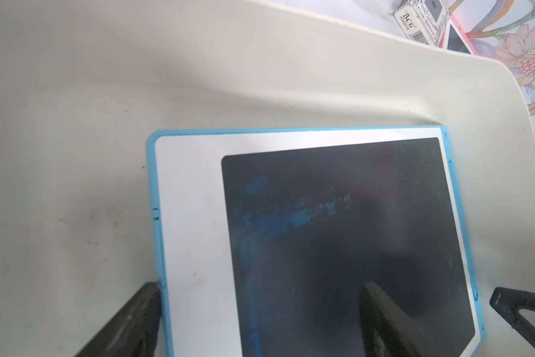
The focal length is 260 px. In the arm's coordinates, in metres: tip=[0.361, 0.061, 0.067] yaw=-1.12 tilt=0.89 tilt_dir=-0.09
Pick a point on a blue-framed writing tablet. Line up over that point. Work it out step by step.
Blue-framed writing tablet: at (317, 205)
Where the gripper would land: (246, 292)
Error right in the picture ~ 0.044 m
Error up in the picture ~ 0.033 m
Picture right, in the arm's axes = (cos(yaw), sin(yaw)) = (cos(-1.12), sin(-1.12)) = (0.436, -0.900)
Picture up, in the arm's axes = (-sin(yaw), cos(yaw)) = (0.900, 0.436)
Move = error right * picture right + error up * picture up = 0.044 * (0.436, -0.900) + 0.033 * (0.900, 0.436) = (0.049, -0.025) m
Goal = tip + move = (0.361, 0.061) + (0.049, -0.025) = (0.410, 0.036) m
Length of the move = sqrt(0.049**2 + (-0.025)**2) = 0.055 m
Already lined up (within 0.02 m)? 0.055 >= 0.02, so no
